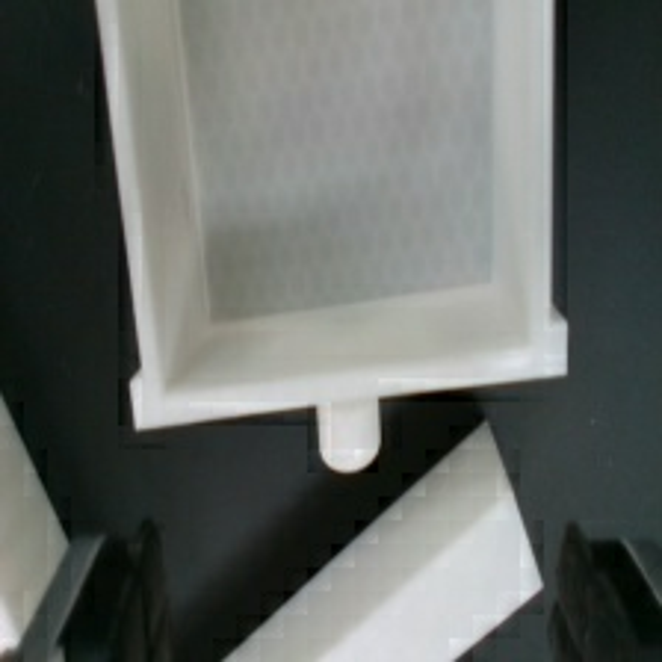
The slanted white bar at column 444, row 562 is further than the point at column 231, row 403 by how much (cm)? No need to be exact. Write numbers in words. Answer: two centimetres
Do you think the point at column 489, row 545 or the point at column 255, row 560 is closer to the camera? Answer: the point at column 489, row 545
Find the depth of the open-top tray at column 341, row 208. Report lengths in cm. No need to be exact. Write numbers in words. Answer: sixteen centimetres
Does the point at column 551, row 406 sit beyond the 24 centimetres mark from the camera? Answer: no
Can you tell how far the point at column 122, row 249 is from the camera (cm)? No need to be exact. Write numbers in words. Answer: sixteen centimetres
